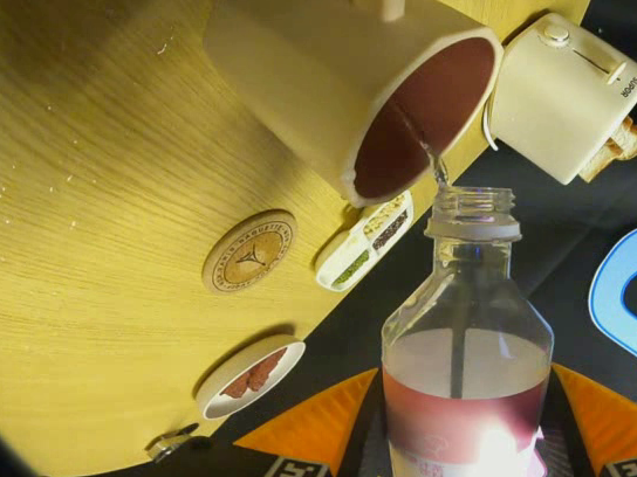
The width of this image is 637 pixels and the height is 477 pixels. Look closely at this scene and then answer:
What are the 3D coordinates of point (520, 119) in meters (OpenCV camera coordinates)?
(0.237, -0.169, 0.397)

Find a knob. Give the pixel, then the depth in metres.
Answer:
(557,30), 0.293 metres

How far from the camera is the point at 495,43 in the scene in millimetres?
98

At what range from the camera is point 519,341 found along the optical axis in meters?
0.10

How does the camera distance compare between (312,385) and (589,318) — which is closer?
(589,318)

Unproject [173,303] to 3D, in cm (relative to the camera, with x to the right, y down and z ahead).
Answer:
(-10.4, 5.0, 25.1)

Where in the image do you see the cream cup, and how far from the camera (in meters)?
[350, 74], 0.082 meters

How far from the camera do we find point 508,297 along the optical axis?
0.10 m

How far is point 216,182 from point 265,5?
0.391 ft

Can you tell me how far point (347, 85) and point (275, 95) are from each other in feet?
0.09

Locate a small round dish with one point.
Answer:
(249, 375)

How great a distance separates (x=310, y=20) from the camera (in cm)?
9.1

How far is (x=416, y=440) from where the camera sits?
0.11 metres

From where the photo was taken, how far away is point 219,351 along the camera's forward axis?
1.132 feet

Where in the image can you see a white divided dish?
[363,242]

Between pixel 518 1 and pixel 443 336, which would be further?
pixel 518 1

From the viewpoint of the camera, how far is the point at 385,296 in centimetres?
70.0

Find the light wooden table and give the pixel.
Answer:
(87, 125)

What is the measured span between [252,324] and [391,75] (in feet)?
1.06

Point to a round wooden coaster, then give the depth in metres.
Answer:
(249,251), 0.270 metres

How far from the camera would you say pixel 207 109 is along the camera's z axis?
0.16 metres
